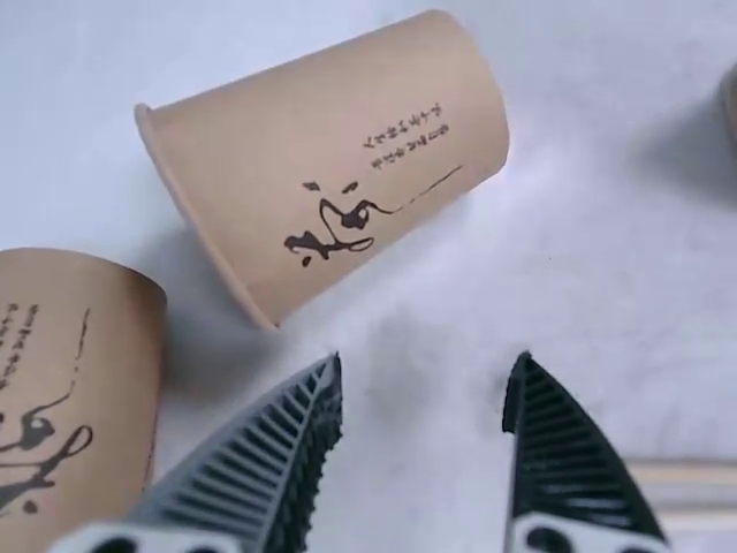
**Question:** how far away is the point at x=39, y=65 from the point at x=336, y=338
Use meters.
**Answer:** 0.21m.

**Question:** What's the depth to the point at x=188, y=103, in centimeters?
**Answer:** 12cm.

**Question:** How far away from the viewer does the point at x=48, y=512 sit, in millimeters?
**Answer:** 112mm.

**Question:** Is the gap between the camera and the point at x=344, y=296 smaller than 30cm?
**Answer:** Yes.

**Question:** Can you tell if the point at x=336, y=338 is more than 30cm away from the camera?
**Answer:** No.

